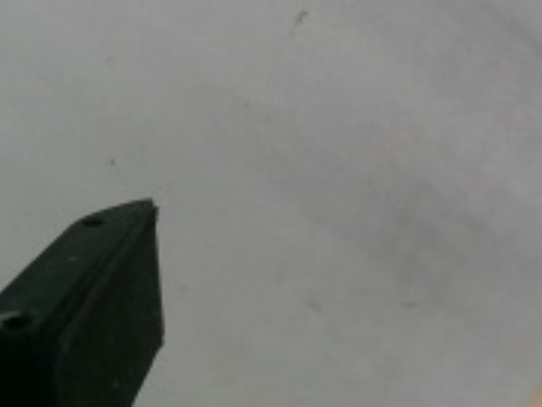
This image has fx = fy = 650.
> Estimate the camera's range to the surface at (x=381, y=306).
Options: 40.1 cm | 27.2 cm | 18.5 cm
18.5 cm
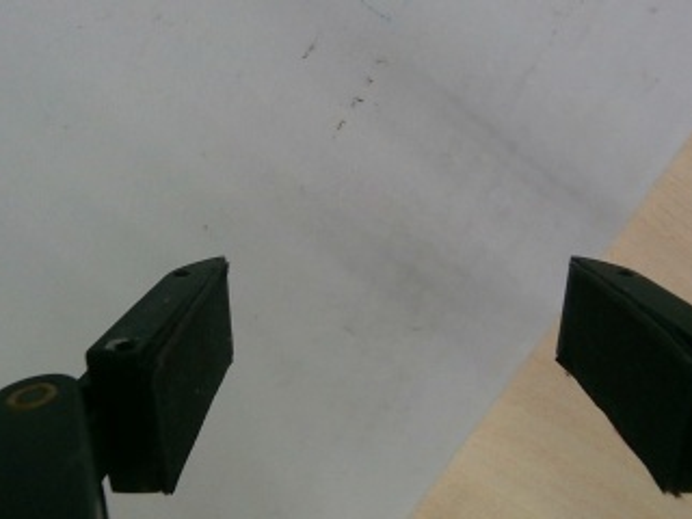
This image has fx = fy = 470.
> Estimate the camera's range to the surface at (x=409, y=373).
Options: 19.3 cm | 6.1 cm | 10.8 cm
19.3 cm
